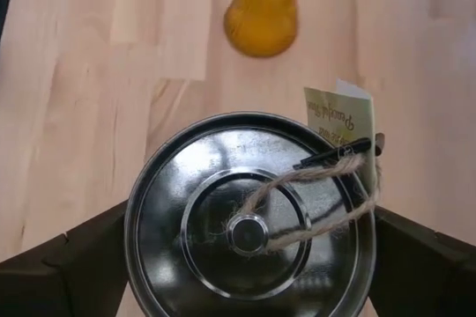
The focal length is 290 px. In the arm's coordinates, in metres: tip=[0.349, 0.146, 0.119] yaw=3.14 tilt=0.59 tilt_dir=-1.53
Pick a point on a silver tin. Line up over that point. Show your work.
Silver tin: at (247, 230)
Where the gripper would land: (241, 208)
Error right in the picture ~ 0.000 m
Error up in the picture ~ -0.007 m
Picture right, in the arm's axes = (cos(yaw), sin(yaw)) = (cos(3.14), sin(3.14)) = (-1.000, 0.002)
Picture up, in the arm's axes = (-sin(yaw), cos(yaw)) = (-0.002, -1.000)
Move = error right * picture right + error up * picture up = 0.000 * (-1.000, 0.002) + (-0.007) * (-0.002, -1.000) = (0.000, 0.007) m
Goal = tip + move = (0.349, 0.146) + (0.000, 0.007) = (0.349, 0.153) m
Length of the move = sqrt(0.000**2 + 0.007**2) = 0.007 m
Lined up before the move (within 0.02 m)? 0.007 < 0.02, so yes
